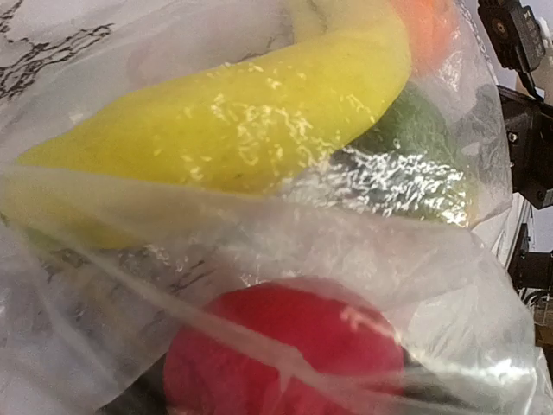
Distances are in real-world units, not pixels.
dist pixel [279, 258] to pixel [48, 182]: 10 centimetres
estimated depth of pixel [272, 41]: 13 centimetres
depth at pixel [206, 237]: 11 centimetres
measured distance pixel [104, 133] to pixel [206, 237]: 5 centimetres
